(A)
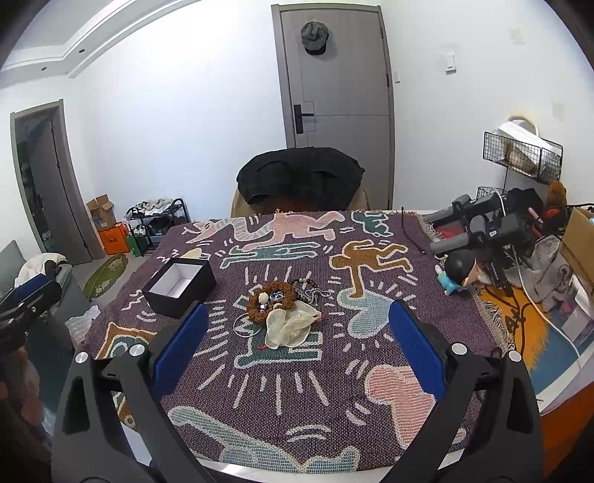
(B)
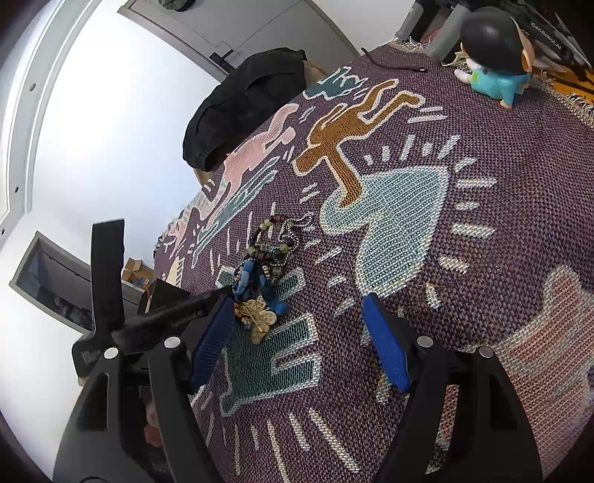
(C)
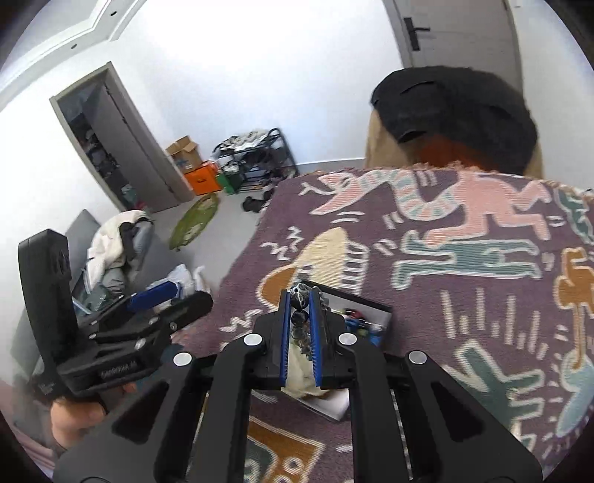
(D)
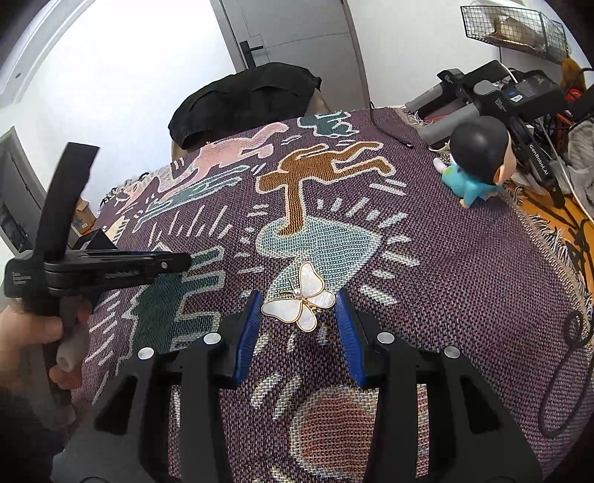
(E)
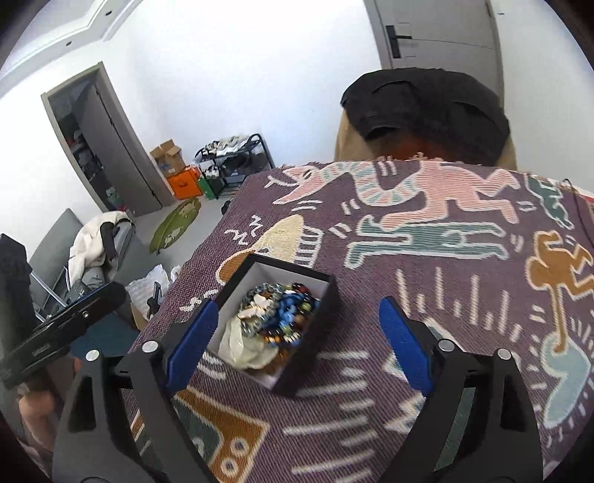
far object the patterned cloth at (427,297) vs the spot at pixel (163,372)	the patterned cloth at (427,297)
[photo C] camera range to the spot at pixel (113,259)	1062 millimeters
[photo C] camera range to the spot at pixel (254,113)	1670 millimeters
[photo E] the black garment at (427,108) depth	439 millimeters
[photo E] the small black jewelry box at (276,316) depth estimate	215 millimeters
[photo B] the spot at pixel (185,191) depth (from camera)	1793 millimeters
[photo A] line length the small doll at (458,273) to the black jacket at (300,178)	655 millimeters
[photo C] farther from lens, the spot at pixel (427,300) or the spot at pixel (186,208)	the spot at pixel (186,208)
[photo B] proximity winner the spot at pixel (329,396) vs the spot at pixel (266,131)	the spot at pixel (329,396)
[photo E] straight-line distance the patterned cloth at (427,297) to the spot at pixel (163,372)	243 millimeters
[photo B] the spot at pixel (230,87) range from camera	568 millimeters
